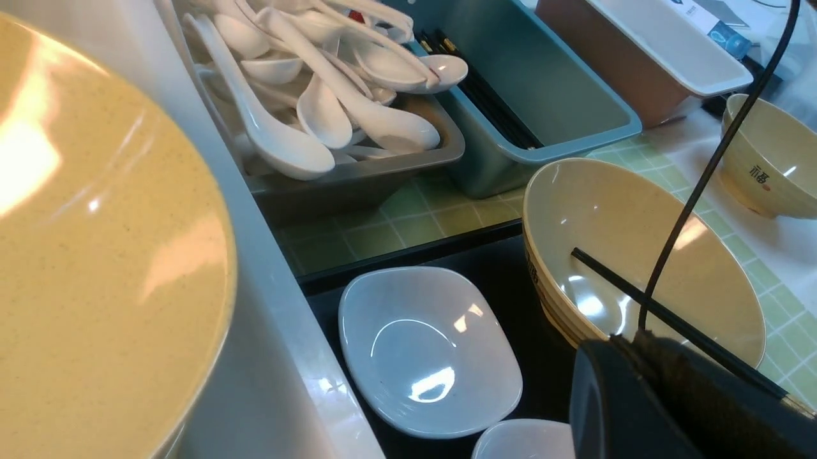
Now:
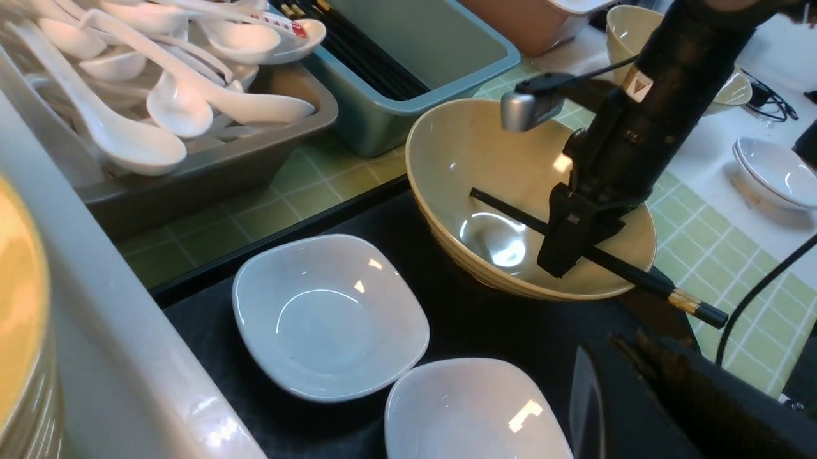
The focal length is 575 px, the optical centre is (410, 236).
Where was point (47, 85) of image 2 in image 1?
[212, 76]
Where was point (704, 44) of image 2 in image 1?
moved
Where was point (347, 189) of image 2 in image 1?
[450, 225]
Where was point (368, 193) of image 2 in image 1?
[472, 233]
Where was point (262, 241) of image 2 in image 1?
[366, 261]
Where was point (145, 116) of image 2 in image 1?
[293, 122]
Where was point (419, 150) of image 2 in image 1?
[536, 198]
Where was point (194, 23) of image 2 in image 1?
[344, 42]
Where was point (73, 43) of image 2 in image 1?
[241, 41]
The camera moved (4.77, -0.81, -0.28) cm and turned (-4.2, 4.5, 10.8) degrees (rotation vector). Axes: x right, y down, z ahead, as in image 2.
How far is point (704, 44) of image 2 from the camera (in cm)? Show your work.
Same point in image 1: it moved, so can't triangulate
Estimated depth ≈ 34.4 cm
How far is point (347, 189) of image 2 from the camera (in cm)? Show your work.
Same point in image 1: (450, 225)
Lens distortion: small
Without the rotation = (450, 225) rotated by (4.2, -4.5, -10.8) degrees = (398, 180)
Parallax in x = 398 - 347 = 51 px
Pixels from centre = 398 - 410 = -12 px
Depth = (focal length * move right - pixels from centre * move ahead) / parallax = (575 * 4.77 - (-12) * (-0.28)) / 51 = (2742.75 - 3.36) / 51 = 2739.39 / 51 = 53.7 cm
